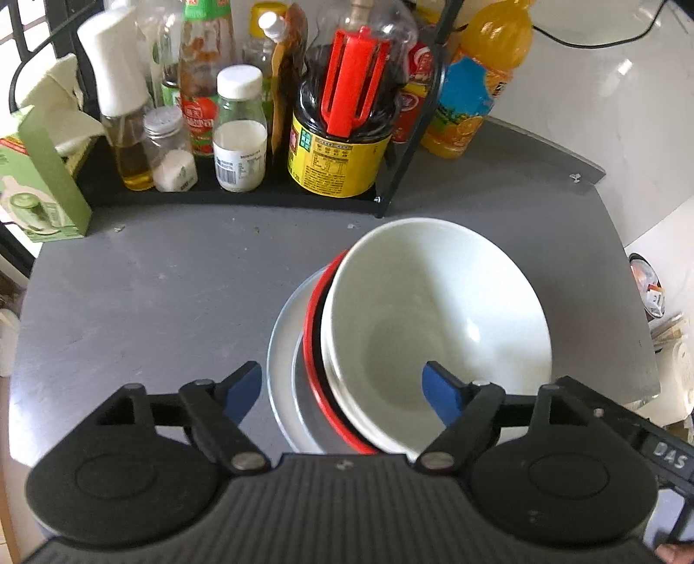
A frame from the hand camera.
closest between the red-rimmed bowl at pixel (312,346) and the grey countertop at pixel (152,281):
the red-rimmed bowl
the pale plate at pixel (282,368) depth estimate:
23.3 centimetres
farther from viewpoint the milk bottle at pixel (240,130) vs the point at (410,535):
the milk bottle at pixel (240,130)
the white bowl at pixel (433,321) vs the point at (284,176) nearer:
the white bowl at pixel (433,321)
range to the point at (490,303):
21.7 centimetres
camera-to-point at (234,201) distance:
31.7 centimetres
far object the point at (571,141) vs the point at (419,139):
the point at (571,141)
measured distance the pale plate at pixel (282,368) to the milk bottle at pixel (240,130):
21.7 centimetres
